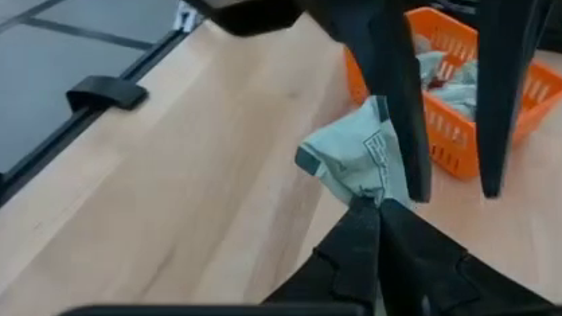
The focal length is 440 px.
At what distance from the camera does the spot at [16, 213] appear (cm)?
Approximately 28.0 cm.
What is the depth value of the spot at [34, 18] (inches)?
I'd estimate 86.7 in.
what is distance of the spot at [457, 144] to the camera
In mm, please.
The depth is 279 mm.
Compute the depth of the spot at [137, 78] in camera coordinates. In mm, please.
Close to 386 mm.
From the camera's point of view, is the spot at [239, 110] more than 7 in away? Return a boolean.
true
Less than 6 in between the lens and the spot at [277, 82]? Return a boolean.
false
